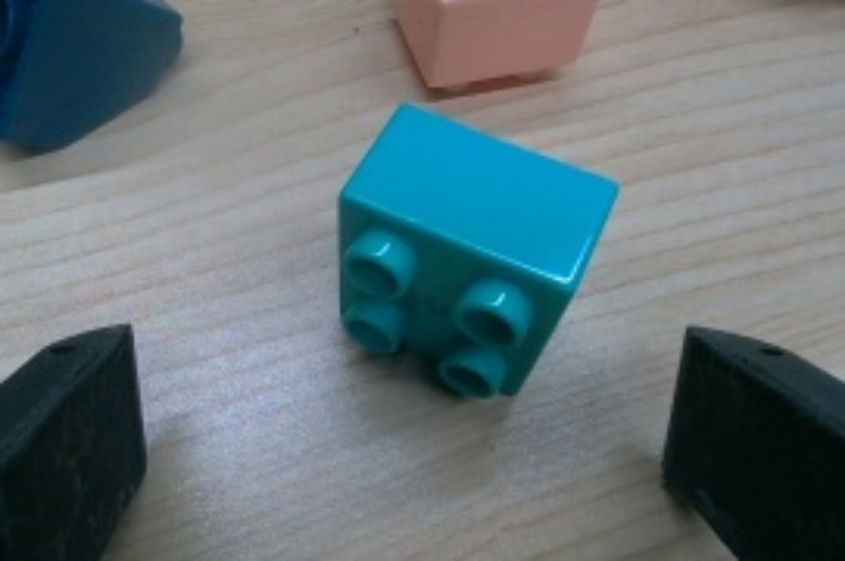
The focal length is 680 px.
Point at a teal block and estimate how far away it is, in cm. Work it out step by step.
Pixel: (475, 266)
Opposite edges: (339, 205), (568, 302)
Size in pixels = √((568 - 339)² + (302 - 205)²) = 249 px
Actual size ≈ 3.1 cm
Depth = focal length × actual size / size in pixels = 680 × 3.1 / 249 = 8.5 cm
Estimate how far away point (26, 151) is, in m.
0.133
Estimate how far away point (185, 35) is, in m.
0.148
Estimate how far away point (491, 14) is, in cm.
12.1
